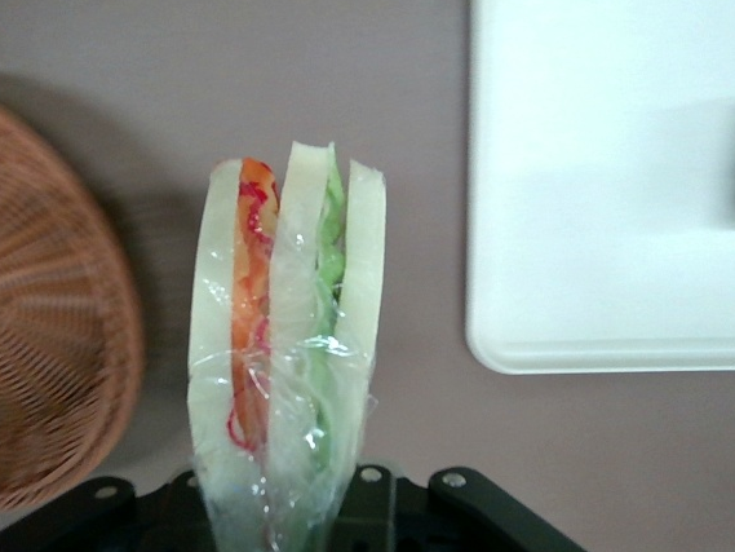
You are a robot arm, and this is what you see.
Locate the cream tray and estimate the distance from the camera (mm).
Answer: (592,213), 319 millimeters
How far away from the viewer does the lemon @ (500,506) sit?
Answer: lemon not found
Locate the wrapped sandwich with one point.
Answer: (287,354)
So how far away from us is pixel (567,22) in this picture?
Answer: 287 millimeters
Give the pixel coordinates of the reddish-brown wicker basket.
Answer: (21,344)
So how far away from us is pixel (150,538) in this picture?
Answer: 86 millimeters
